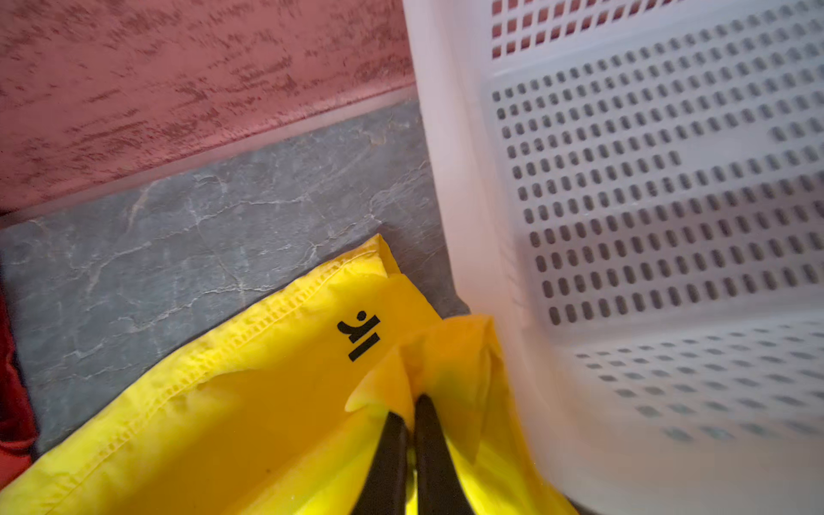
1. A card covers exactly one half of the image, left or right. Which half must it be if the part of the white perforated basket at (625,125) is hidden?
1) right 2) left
1)
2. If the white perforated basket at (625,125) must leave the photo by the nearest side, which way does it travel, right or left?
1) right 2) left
1)
